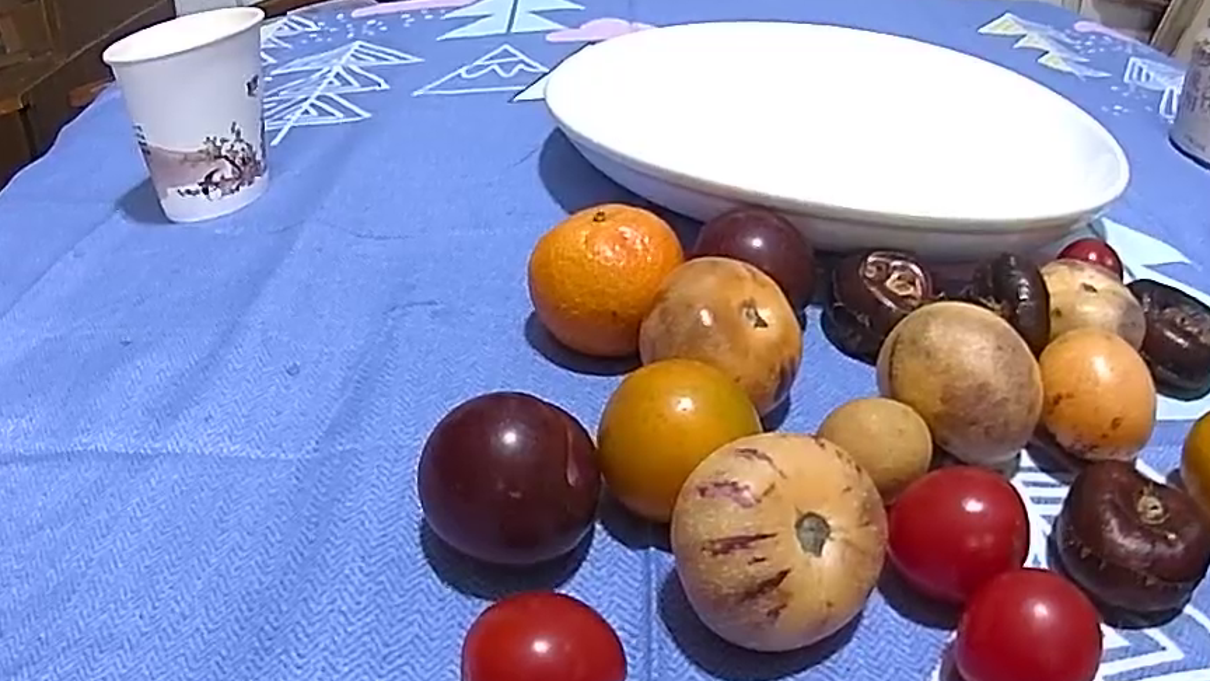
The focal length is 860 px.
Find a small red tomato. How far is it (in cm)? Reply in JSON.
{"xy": [542, 659], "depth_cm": 14.9}
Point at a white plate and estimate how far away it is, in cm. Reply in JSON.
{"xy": [930, 153], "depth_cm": 37.6}
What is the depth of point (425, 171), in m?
0.36
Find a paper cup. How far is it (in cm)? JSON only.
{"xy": [192, 70], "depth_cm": 29.0}
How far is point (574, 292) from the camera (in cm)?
23.9
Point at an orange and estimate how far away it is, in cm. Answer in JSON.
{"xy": [604, 266], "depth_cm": 23.7}
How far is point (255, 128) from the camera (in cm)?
33.6
